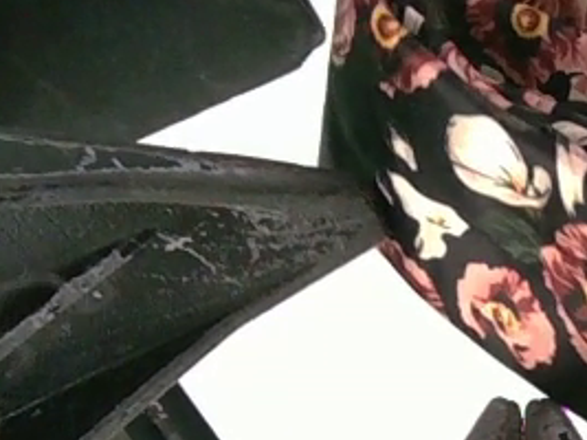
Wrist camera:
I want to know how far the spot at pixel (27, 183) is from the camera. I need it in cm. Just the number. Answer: 12.9
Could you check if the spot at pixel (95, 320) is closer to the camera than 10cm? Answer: no
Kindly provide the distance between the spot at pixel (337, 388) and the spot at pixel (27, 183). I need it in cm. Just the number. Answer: 13.6
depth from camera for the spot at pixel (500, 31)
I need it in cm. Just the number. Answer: 14.2
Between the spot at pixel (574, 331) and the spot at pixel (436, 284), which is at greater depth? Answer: spot at pixel (436, 284)
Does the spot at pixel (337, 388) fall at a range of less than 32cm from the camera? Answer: yes
